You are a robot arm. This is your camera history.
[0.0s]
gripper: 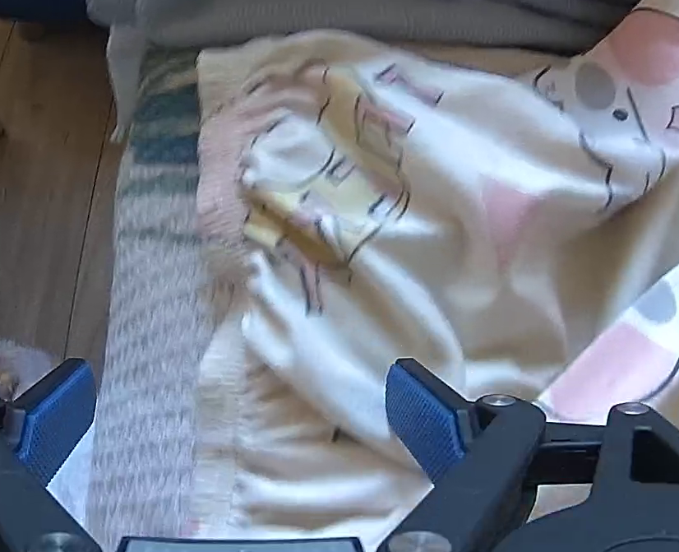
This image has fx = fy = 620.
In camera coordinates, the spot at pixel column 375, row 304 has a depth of 6.7 inches.
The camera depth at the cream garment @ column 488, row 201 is 6.9 inches.
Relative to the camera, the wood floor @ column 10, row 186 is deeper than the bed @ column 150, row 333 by 15.4 inches.
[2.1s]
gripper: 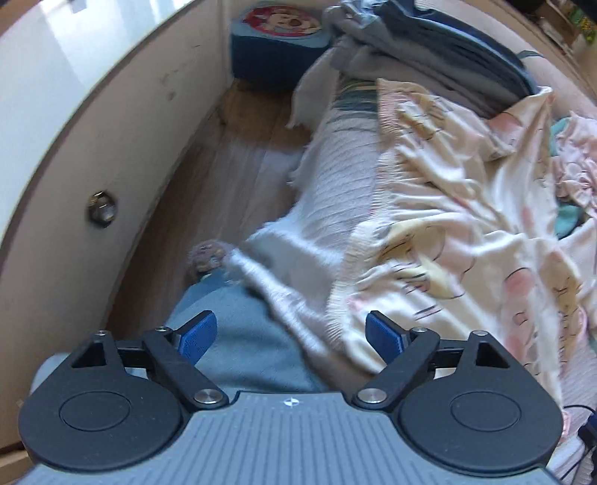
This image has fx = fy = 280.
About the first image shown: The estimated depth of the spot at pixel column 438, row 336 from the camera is 6.6 inches.
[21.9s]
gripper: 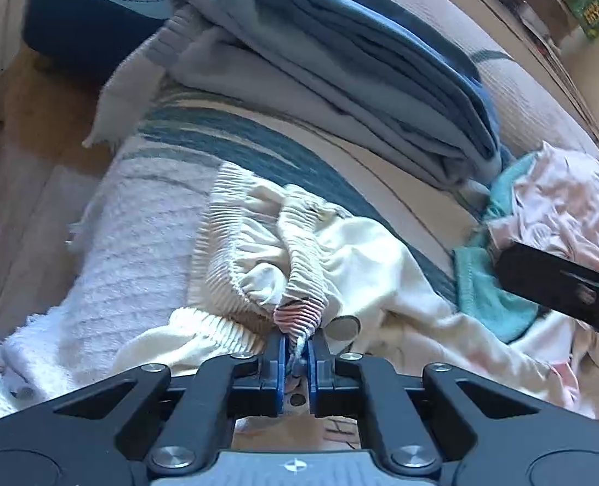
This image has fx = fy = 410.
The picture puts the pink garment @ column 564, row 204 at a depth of 17.7 inches.
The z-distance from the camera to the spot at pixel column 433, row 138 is 14.0 inches.
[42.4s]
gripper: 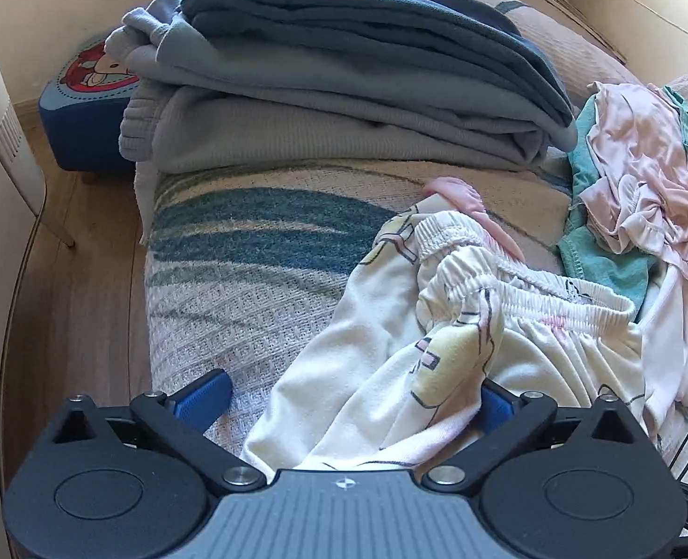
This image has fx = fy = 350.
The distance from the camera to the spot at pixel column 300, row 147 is 6.9 inches.
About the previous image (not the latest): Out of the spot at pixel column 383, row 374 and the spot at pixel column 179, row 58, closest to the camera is the spot at pixel column 383, row 374.
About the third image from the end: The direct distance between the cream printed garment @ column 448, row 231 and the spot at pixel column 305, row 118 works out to 17.0 inches.
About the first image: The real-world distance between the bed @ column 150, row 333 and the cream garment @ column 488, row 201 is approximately 4.9 inches.
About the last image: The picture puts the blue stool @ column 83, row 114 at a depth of 14.4 inches.
